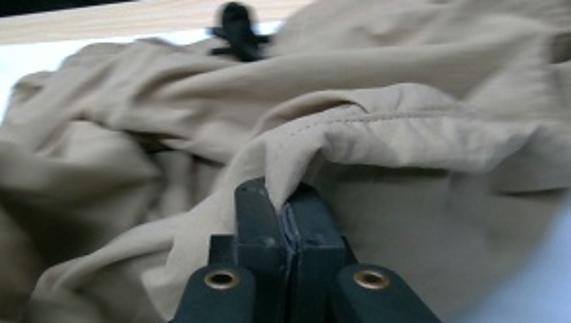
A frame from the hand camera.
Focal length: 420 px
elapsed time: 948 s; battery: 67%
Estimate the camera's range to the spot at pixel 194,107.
20.9 cm.
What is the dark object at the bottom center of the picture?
Your gripper's jaws
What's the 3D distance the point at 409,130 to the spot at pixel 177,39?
29.2 cm.
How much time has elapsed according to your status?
948 s
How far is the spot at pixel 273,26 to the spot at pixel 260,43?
8.8 cm.
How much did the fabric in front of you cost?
Can't tell from the photo
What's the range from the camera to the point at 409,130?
11.3 cm.
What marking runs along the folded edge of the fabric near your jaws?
A line of stitching runs along the folded edge.
